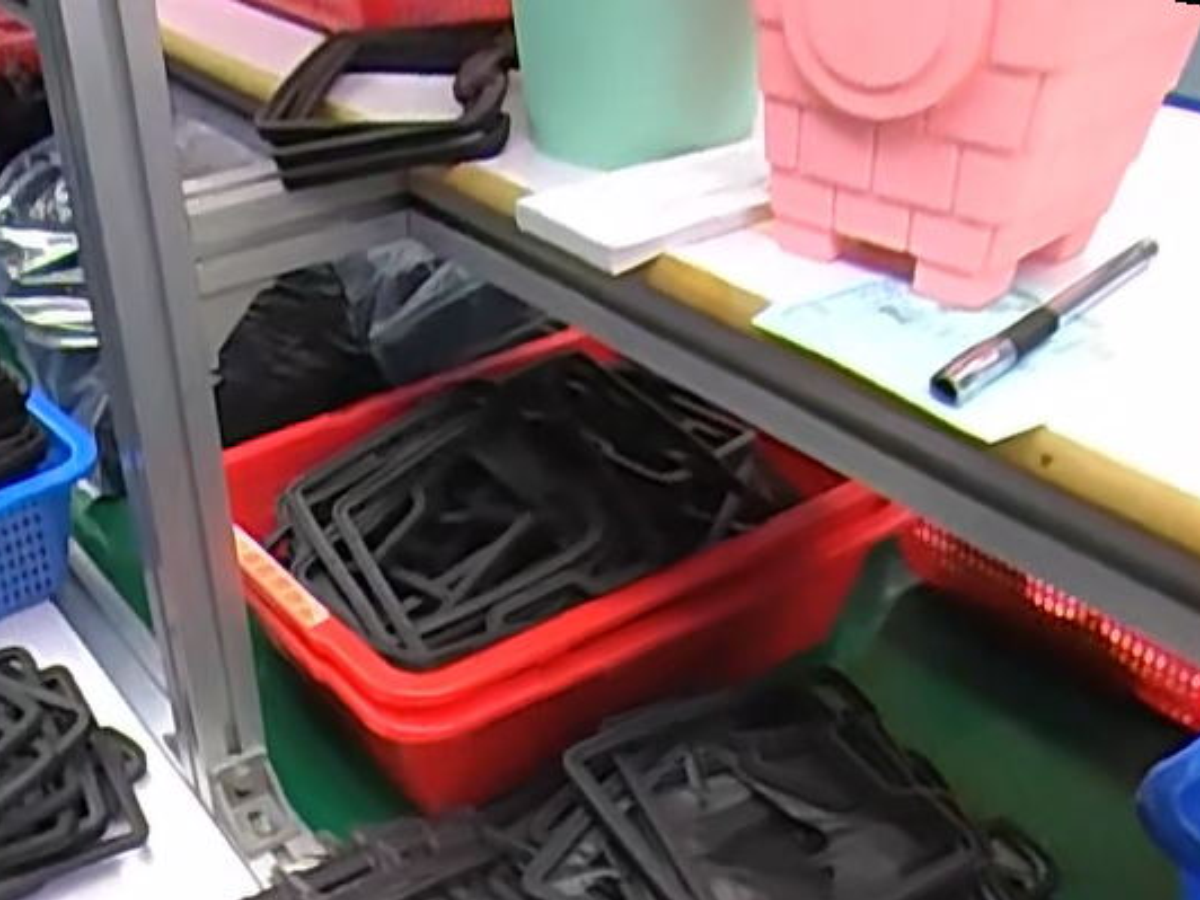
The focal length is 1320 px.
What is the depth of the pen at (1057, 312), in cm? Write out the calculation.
Edges: (934, 398), (1157, 243)
Physical size across the line of sight ≈ 8.9 cm
Size in pixels = sqrt((1157 - 934)^2 + (398 - 243)^2) = 272 px
Distance from the camera = focal length * physical size / size in pixels = 1320 * 8.9 / 272 = 43.2 cm
